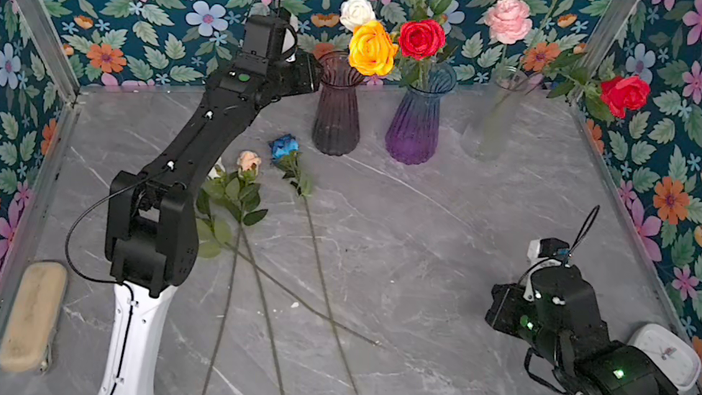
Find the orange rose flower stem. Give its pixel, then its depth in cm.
(372, 50), 70.0 cm
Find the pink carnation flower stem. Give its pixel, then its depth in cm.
(508, 14), 87.4 cm
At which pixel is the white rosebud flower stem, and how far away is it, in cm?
(355, 10), 74.4 cm
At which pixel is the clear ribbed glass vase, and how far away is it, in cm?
(498, 119), 102.7 cm
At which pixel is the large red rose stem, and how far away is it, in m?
(422, 39), 0.694 m
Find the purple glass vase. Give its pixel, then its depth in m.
(413, 132), 1.020 m
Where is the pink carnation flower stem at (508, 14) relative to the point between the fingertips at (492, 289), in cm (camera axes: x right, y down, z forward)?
4.5, -44.2, 4.8
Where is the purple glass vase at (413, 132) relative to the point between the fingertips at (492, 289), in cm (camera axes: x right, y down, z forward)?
-8.0, -24.9, 19.3
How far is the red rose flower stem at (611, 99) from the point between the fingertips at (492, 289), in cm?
33.3
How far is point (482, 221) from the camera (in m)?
1.006
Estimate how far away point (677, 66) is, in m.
0.934
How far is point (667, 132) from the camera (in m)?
0.965
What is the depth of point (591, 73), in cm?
119.2
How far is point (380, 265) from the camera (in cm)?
94.9
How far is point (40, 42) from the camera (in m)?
1.123
